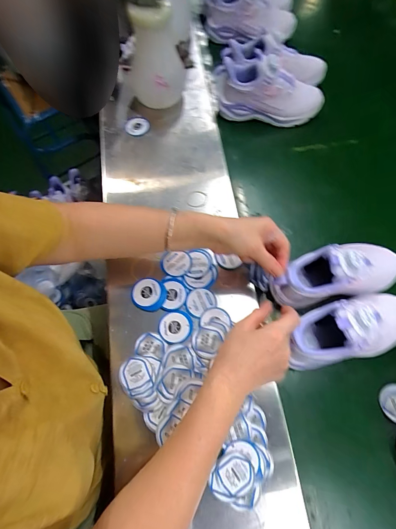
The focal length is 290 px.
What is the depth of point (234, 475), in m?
0.366
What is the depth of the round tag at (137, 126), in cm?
59.3
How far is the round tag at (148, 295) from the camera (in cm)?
45.6
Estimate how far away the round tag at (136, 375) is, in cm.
41.8
